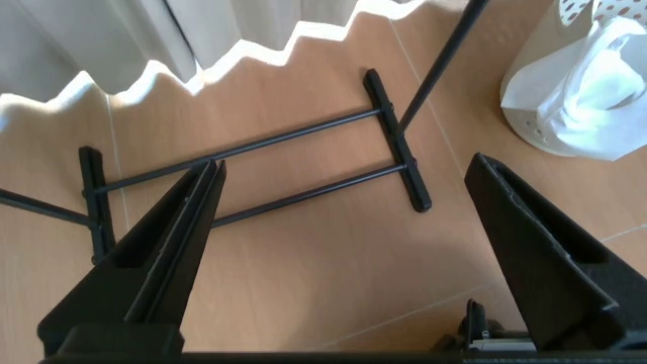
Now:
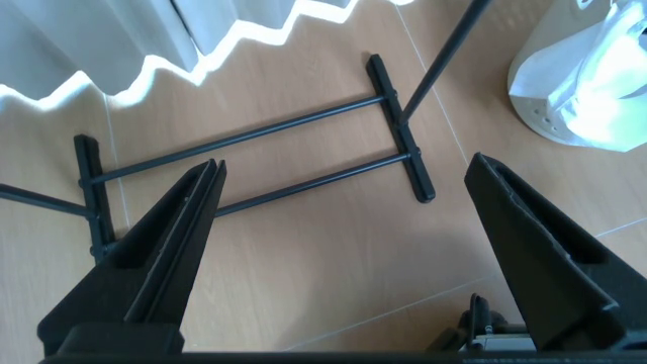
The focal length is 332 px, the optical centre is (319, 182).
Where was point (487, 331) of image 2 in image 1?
[484, 336]
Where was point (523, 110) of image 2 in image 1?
[515, 123]
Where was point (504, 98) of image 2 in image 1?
[497, 111]
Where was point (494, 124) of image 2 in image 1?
[488, 136]
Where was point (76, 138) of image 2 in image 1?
[80, 149]
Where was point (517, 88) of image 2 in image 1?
[508, 101]
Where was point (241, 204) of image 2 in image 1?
[241, 214]
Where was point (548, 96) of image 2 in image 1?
[537, 108]
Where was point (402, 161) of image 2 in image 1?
[399, 171]
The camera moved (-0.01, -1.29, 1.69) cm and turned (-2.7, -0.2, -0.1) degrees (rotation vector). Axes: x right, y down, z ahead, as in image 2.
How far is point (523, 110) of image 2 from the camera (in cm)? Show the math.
Same point in image 1: (515, 123)
Lens distortion: small
Corrected for the turn = (515, 123) rotated by (2.7, 0.2, 0.1) degrees = (519, 107)
Disparity in x = 519 - 523 = -4 px, too small to triangulate
Depth ≈ 84.1 cm
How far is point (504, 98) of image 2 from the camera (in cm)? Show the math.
Same point in image 1: (497, 111)
Lens distortion: small
Corrected for the turn = (497, 111) rotated by (2.7, 0.2, 0.1) degrees = (501, 95)
Disparity in x = 501 - 504 = -3 px, too small to triangulate
Depth ≈ 89.0 cm
